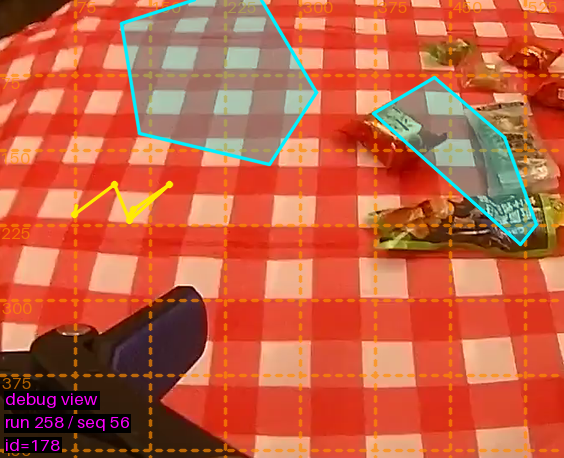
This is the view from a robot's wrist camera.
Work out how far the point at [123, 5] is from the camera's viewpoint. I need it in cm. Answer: 59.4 centimeters
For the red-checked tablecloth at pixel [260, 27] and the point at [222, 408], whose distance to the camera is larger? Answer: the red-checked tablecloth at pixel [260, 27]
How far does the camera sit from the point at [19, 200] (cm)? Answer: 43.0 centimeters
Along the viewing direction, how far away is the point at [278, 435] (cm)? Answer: 31.0 centimeters
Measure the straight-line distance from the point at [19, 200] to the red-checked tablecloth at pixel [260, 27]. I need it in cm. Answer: 26.3 centimeters
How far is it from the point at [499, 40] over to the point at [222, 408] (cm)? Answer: 39.4 centimeters
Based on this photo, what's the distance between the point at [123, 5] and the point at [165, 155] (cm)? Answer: 23.4 centimeters
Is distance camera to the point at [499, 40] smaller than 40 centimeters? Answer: no
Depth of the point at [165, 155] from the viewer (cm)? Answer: 45.1 centimeters
